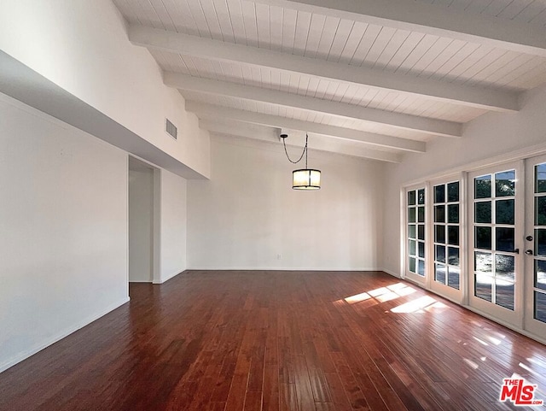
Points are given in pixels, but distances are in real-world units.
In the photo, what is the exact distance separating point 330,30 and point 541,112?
7.61 feet

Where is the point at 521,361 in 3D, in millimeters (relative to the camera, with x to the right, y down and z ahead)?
(2205, 1377, 2723)

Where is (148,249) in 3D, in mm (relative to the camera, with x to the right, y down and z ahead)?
(-2461, 863, 6090)

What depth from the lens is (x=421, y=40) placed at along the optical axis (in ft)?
8.93

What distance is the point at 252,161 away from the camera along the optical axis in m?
7.52

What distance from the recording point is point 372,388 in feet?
7.51

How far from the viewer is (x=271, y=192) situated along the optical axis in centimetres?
753

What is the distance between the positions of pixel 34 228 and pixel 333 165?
609 centimetres

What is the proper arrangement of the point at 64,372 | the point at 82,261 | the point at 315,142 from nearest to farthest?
1. the point at 64,372
2. the point at 82,261
3. the point at 315,142

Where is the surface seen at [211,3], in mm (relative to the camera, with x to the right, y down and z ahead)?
(-543, -1767, 2695)

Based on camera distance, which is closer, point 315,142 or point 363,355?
point 363,355

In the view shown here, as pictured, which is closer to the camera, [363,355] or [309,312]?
[363,355]

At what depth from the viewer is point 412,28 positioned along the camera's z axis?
2.34 metres

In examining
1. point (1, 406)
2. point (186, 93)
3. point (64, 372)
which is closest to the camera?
point (1, 406)

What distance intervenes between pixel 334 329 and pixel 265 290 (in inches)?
80.8

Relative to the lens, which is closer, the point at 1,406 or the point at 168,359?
the point at 1,406

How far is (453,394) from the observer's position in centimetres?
222

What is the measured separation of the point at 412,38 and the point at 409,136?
9.38ft

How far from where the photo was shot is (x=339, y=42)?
294 cm

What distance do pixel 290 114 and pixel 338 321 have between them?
10.9ft

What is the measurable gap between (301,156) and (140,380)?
19.7 ft

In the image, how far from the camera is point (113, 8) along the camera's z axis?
293 cm

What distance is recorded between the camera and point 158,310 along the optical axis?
4234 mm
